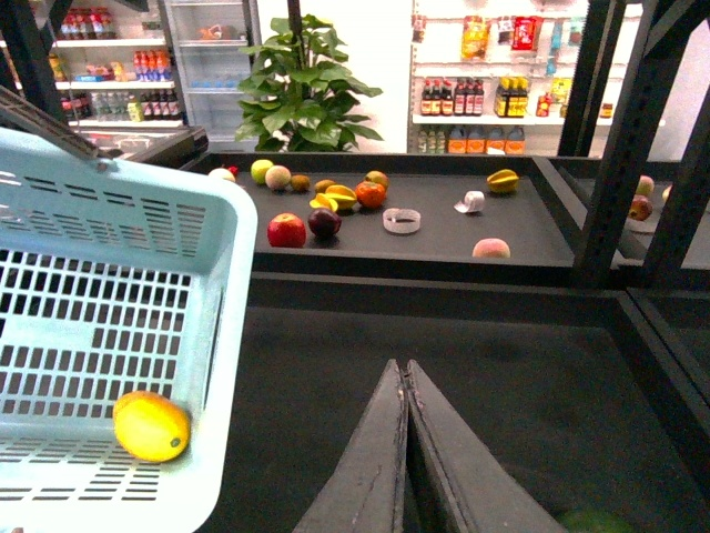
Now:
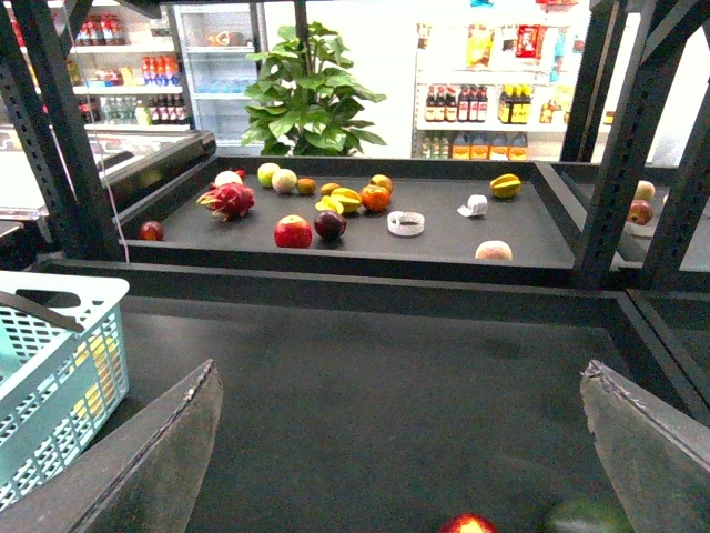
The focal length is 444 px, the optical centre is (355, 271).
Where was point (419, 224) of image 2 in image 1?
[416, 222]
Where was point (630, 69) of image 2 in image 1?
[632, 62]
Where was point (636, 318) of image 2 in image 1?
[637, 318]
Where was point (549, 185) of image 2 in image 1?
[547, 181]
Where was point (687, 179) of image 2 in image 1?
[690, 176]
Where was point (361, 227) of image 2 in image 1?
[356, 224]
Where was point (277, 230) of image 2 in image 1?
[271, 229]
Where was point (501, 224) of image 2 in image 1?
[499, 221]
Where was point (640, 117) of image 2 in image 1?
[642, 112]
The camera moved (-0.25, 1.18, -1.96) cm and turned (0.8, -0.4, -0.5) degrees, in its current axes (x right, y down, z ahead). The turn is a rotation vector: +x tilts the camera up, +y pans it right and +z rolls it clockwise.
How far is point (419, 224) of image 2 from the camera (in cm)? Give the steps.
Match in image 1: (416, 222)
Lens distortion: small
Without the rotation = (416, 222) rotated by (-0.8, 0.4, 0.5) degrees = (419, 229)
Shift in y = 229 - 224 = 5 px, too small to triangulate
Depth by eye ≈ 114.8 cm
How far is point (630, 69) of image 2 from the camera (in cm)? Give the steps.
Match in image 1: (632, 62)
Lens distortion: small
Without the rotation = (632, 62) rotated by (-0.8, 0.4, 0.5) degrees = (636, 71)
Shift in x = 636 - 630 = 6 px, too small to triangulate
Depth by eye ≈ 65.1 cm
